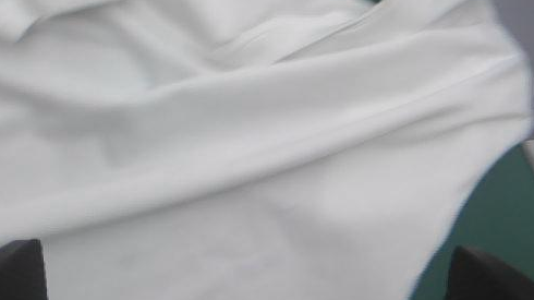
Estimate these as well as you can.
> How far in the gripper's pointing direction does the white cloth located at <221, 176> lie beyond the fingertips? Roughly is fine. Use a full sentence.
The approach-axis offset between the TCP and the white cloth located at <221, 176> is 22 cm.
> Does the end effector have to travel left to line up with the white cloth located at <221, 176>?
yes
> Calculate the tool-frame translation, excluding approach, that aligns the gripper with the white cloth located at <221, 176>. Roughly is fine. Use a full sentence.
The sideways and vertical offset from the gripper's axis to the white cloth located at <221, 176> is 1 cm left and 7 cm down.
